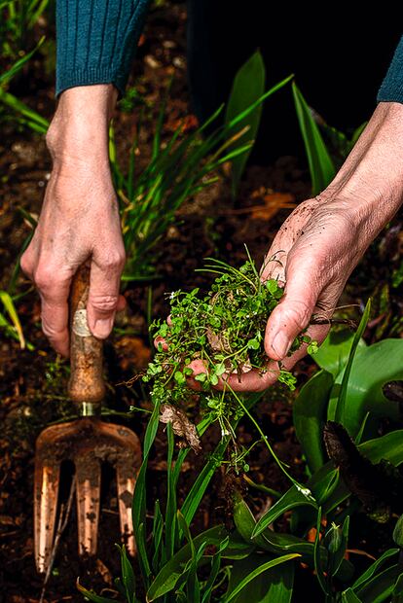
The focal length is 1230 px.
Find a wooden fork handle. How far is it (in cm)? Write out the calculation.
Location: (84, 346)
Opposite edges: (80, 266), (88, 402)
Size in pixels = √((88 - 80)² + (402 - 266)²) = 136 px
Real size ≈ 11.1 cm
Distance from the camera = focal length · real size / size in pixels = 1230 · 11.1 / 136 = 100.4 cm
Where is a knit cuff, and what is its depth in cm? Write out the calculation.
Location: (91, 78)
Opposite edges: (56, 80), (128, 77)
Size in pixels = √((128 - 56)² + (80 - 77)²) = 72 px
Real size ≈ 5.6 cm
Distance from the camera = focal length · real size / size in pixels = 1230 · 5.6 / 72 = 95.7 cm
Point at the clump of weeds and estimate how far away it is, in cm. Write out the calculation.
Location: (215, 342)
Opposite edges: (178, 405), (256, 270)
Size in pixels = √((256 - 178)² + (405 - 270)²) = 156 px
Real size ≈ 10.7 cm
Distance from the camera = focal length · real size / size in pixels = 1230 · 10.7 / 156 = 84.4 cm
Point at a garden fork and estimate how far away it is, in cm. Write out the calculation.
Location: (84, 446)
Opposite edges: (81, 554), (87, 268)
Size in pixels = √((87 - 81)² + (554 - 268)²) = 286 px
Real size ≈ 24.1 cm
Distance from the camera = focal length · real size / size in pixels = 1230 · 24.1 / 286 = 103.6 cm
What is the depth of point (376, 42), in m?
1.29
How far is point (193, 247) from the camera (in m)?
1.25
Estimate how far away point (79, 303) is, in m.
0.98
